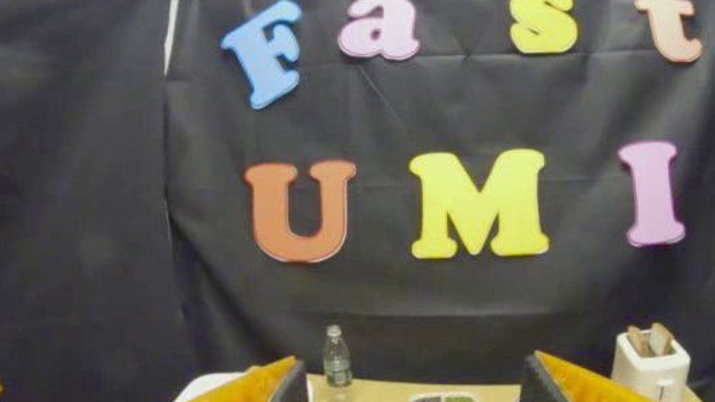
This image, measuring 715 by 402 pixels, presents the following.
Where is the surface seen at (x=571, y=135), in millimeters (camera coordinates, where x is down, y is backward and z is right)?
(-204, -1062, 577)

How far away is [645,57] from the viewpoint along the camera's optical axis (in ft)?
3.29

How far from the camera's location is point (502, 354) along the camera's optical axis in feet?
3.43

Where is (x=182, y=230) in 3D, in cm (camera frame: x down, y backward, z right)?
(10.3, -124.9, -53.7)

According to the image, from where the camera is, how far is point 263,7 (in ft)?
4.07

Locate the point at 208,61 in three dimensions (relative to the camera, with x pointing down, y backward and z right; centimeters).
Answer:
(-50.0, -126.7, -48.9)

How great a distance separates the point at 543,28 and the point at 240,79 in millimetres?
931

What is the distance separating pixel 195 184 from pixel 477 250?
84.4cm

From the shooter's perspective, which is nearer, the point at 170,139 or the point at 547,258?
the point at 547,258

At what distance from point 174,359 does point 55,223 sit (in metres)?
0.59

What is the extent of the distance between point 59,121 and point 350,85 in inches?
35.36

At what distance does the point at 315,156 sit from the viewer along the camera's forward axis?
48.02 inches

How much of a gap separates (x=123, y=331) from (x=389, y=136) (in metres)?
1.02

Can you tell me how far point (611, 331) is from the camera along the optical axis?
97.1 cm

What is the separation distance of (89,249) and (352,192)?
79.7 cm

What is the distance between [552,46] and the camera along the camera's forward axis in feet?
3.57

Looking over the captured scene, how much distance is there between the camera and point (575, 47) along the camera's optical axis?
1.07 m

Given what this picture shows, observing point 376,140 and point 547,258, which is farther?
point 376,140

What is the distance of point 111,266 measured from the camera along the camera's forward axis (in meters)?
1.09

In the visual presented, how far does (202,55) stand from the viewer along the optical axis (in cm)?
126.3

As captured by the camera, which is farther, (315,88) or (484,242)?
(315,88)
